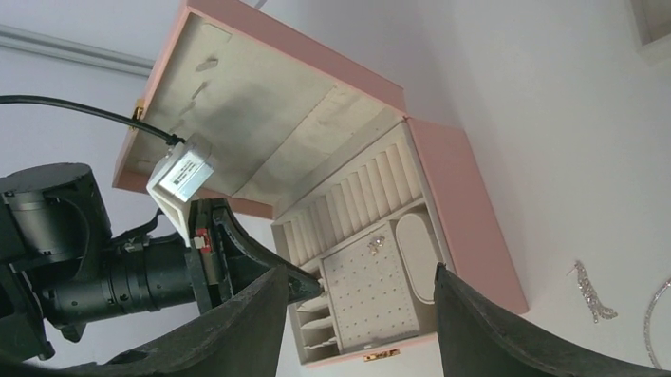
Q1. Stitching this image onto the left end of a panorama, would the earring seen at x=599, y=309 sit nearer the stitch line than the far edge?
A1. Yes

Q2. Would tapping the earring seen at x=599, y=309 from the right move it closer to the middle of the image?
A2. Yes

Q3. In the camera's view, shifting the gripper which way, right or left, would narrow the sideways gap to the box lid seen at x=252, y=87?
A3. Left

